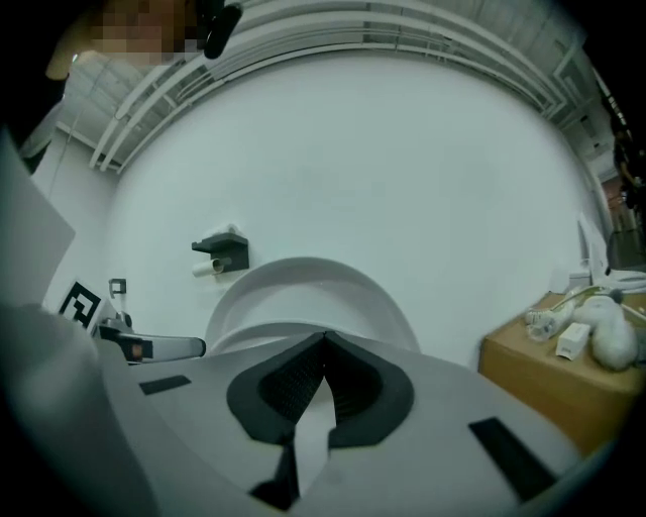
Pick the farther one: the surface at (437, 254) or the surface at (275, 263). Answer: surface at (437, 254)
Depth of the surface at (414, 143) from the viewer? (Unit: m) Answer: 0.458
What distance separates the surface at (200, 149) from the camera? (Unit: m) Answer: 0.596
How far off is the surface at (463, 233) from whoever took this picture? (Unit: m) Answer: 0.393
